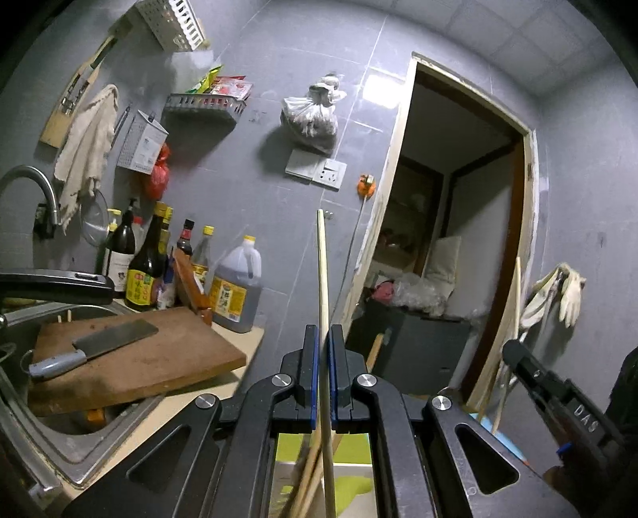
Question: How far is the wooden cutting board at 131,358 to the open doorway at 451,259, in cm? A rough figure will do.
Answer: 179cm

Question: I'd like the distance from the camera to pixel 446,240. (in cm) A rough figure will do.
Answer: 167cm

Question: Distance from camera: which is greater, the white holder at 350,470 or the wooden cutting board at 131,358?
Answer: The wooden cutting board

Question: Guess how far the oil jug at 237,291 is from the lens. (in cm) A rough figure will do.
Answer: 60cm

Question: Depth to the open doorway at 451,259, please. (in cm) A rough figure will do.
Answer: 157cm

